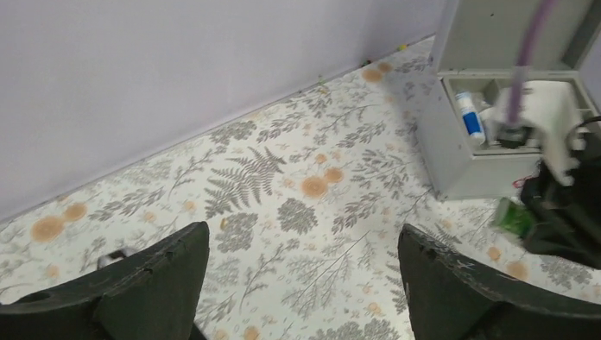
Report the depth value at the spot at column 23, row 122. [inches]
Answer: roughly 17.6in
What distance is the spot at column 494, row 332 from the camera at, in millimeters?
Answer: roughly 70mm
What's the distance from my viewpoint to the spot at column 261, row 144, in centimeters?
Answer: roughly 63.0cm
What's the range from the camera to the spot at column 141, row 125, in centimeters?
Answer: roughly 55.7cm
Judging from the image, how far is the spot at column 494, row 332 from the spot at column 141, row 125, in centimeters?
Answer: roughly 56.7cm
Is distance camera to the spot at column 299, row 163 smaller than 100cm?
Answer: yes
